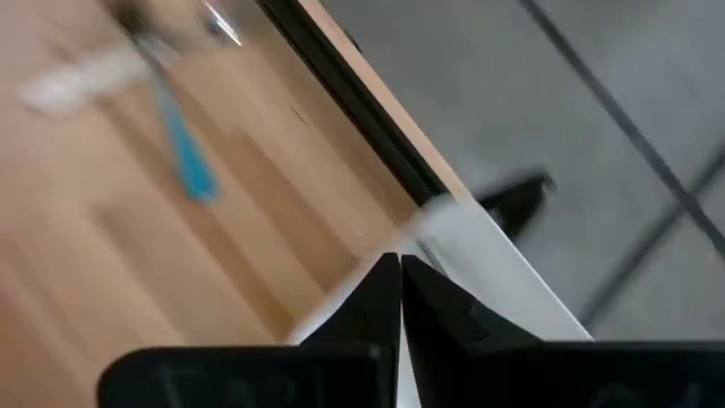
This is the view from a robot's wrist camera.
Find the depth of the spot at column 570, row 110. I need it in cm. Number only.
149.7
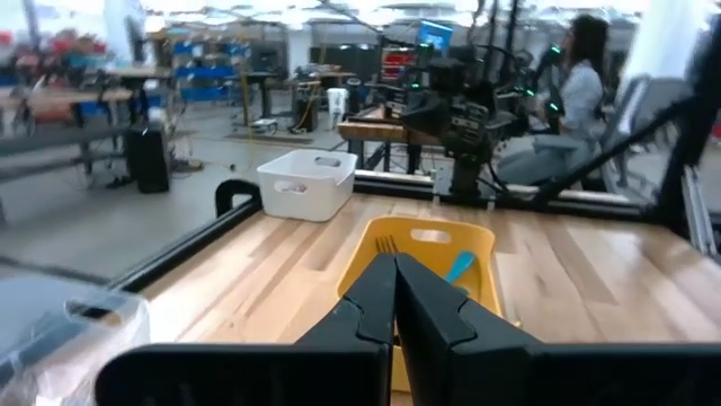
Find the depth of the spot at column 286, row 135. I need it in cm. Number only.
519.0
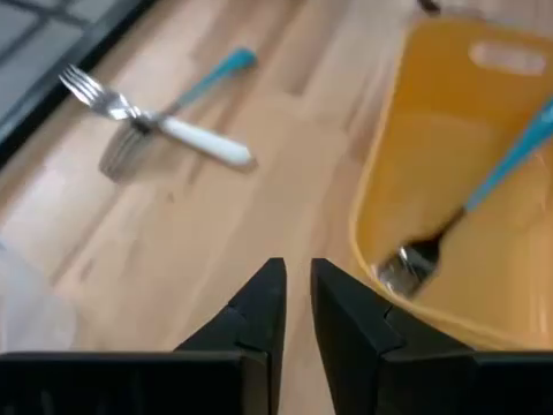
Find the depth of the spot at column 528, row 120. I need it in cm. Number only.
28.0
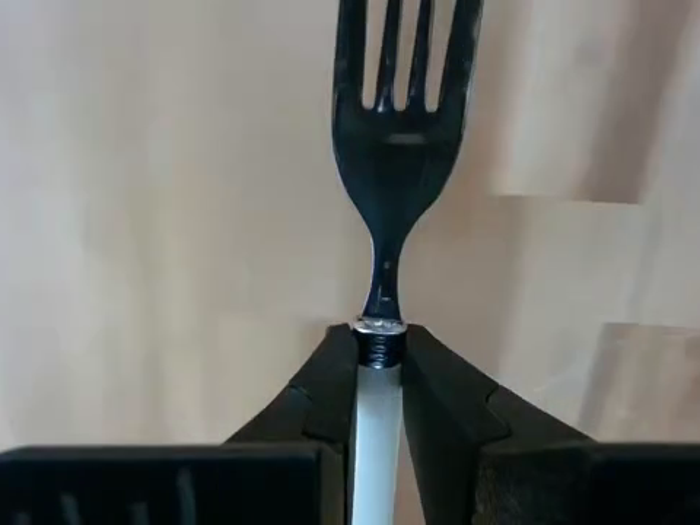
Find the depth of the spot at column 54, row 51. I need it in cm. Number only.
13.4
